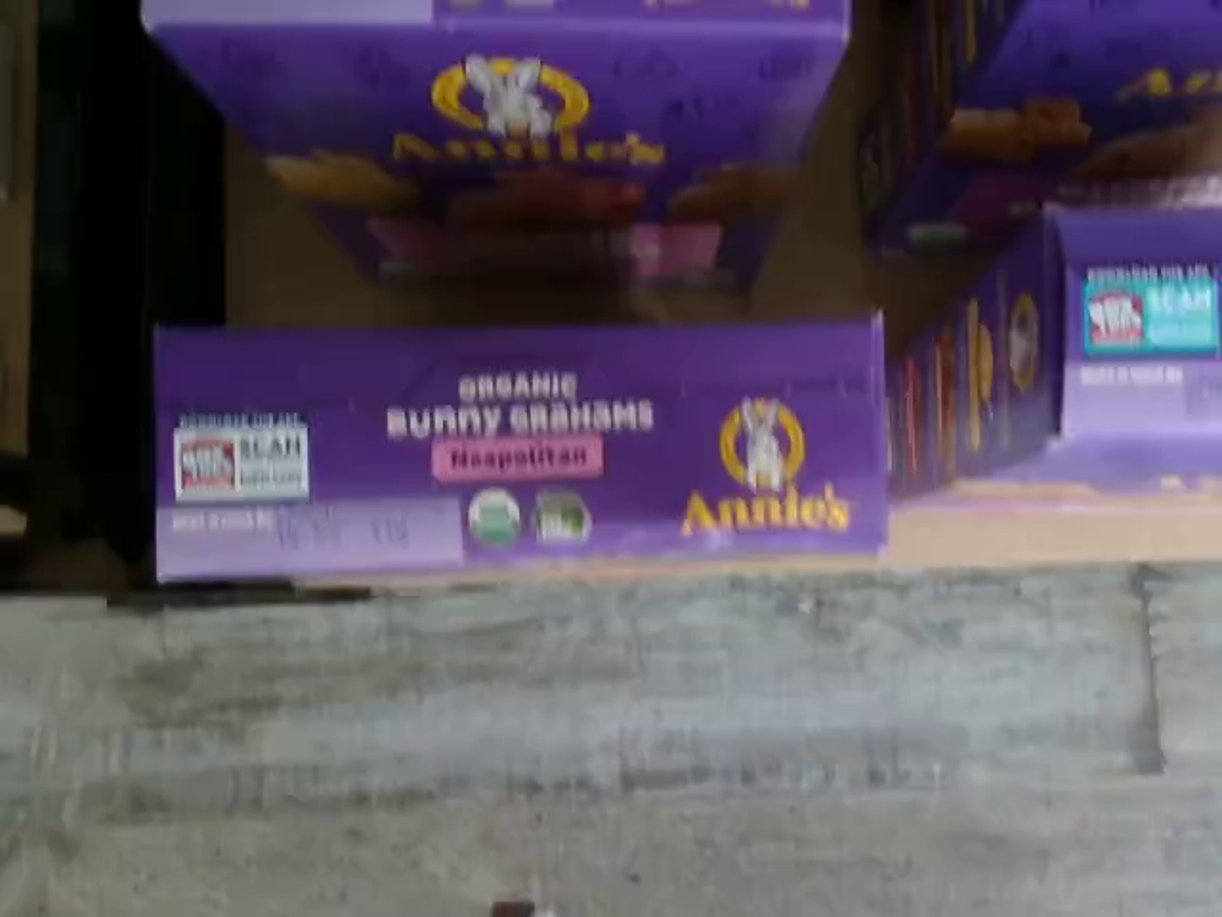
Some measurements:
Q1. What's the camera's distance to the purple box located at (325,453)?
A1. Around 214 mm

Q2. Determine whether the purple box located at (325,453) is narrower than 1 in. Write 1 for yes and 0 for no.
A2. 0

